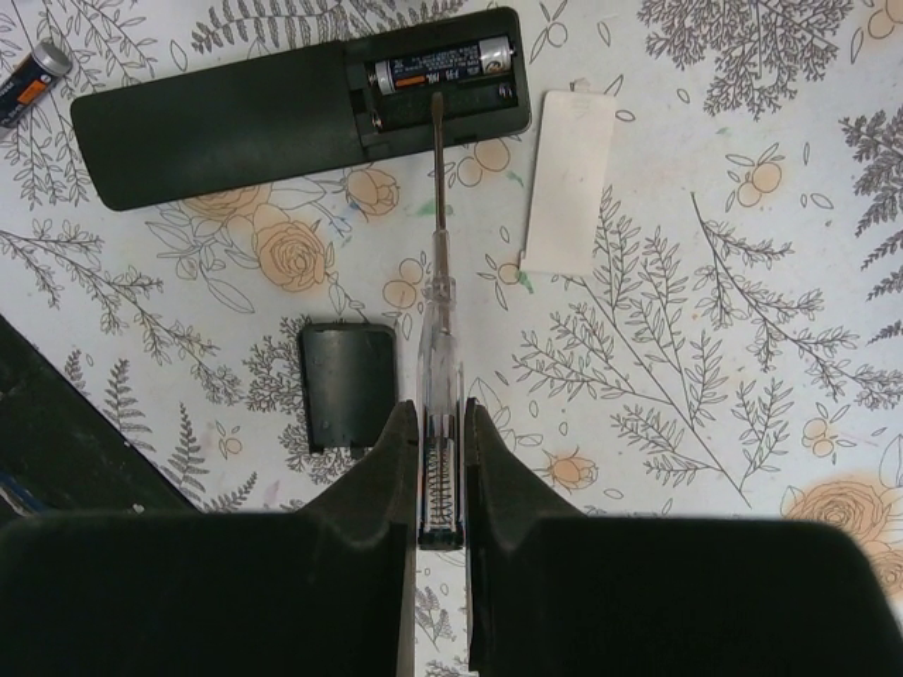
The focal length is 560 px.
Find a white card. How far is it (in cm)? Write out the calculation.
Pixel: (579, 119)
Edges: (556, 272), (581, 92)
Size in pixels = √((581 − 556)² + (272 − 92)²) = 182 px
Actual size ≈ 6.0 cm
Distance from the camera = focal length × actual size / size in pixels = 560 × 6.0 / 182 = 18.5 cm
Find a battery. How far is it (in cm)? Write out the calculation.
Pixel: (487, 57)
Edges: (371, 79), (512, 52)
Size in pixels = √((512 − 371)² + (79 − 52)²) = 144 px
Actual size ≈ 4.5 cm
Distance from the camera = focal length × actual size / size in pixels = 560 × 4.5 / 144 = 17.5 cm
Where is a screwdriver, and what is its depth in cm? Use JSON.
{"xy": [440, 373], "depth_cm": 13.9}
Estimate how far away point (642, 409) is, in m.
0.22
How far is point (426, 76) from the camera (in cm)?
17.2
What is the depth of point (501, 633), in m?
0.06
